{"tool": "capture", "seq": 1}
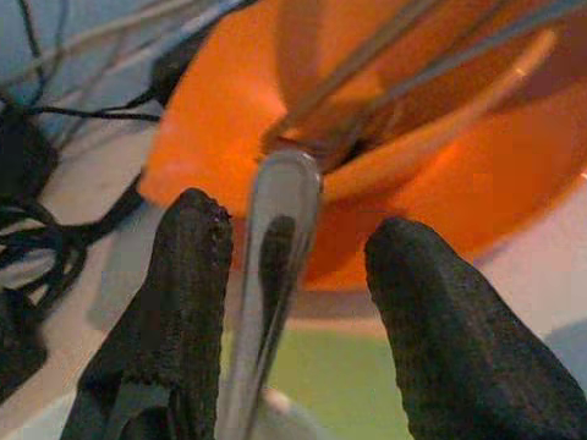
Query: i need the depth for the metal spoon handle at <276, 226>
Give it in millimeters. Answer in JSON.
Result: {"value_mm": 112}
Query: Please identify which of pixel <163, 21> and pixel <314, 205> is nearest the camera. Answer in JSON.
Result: {"value": "pixel <314, 205>"}
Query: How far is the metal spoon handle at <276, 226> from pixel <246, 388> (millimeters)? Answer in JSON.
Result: {"value_mm": 37}
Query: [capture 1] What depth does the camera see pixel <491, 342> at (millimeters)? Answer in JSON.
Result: {"value_mm": 66}
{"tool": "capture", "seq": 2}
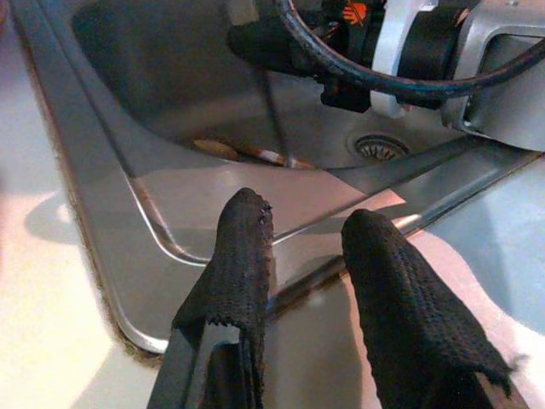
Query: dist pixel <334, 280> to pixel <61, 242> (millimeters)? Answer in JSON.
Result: {"value_mm": 97}
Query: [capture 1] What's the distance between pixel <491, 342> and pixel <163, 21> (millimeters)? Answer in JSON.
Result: {"value_mm": 397}
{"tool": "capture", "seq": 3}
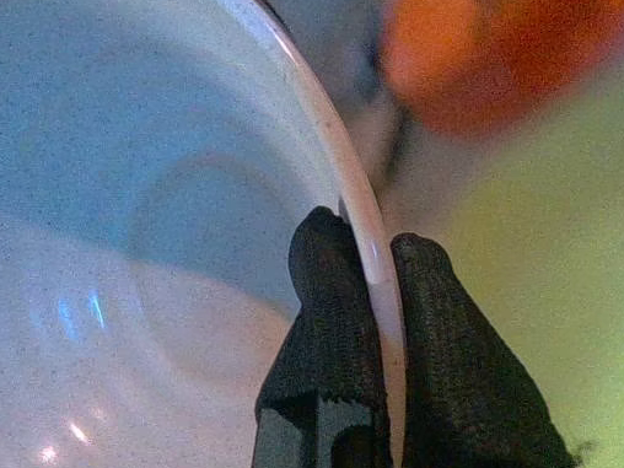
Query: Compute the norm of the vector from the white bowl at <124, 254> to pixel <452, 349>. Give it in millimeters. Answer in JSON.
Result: {"value_mm": 118}
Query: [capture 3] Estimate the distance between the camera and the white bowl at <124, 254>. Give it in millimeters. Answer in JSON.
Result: {"value_mm": 155}
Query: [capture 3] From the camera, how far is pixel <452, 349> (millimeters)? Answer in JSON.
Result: {"value_mm": 65}
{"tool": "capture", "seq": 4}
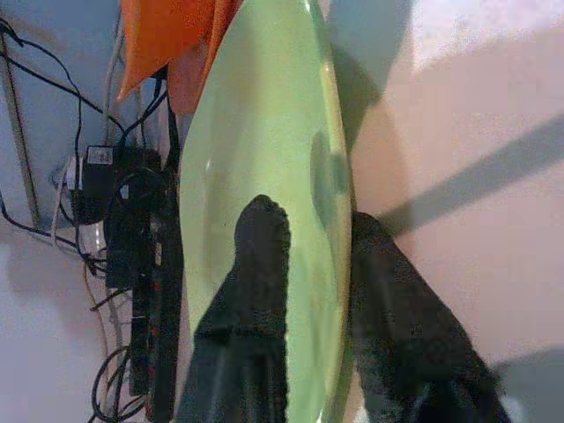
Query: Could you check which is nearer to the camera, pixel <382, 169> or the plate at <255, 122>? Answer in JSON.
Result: {"value": "pixel <382, 169>"}
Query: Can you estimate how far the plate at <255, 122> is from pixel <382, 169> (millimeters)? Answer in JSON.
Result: {"value_mm": 95}
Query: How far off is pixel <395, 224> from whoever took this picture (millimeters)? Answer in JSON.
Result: {"value_mm": 93}
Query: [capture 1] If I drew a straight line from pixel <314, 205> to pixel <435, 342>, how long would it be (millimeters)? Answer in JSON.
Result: {"value_mm": 49}
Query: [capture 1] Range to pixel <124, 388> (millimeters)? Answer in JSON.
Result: {"value_mm": 59}
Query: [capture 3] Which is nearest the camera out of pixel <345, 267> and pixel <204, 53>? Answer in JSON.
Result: {"value": "pixel <345, 267>"}
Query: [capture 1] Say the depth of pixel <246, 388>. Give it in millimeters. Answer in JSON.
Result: {"value_mm": 112}
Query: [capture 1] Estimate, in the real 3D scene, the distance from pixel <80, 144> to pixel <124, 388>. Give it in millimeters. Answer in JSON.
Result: {"value_mm": 435}
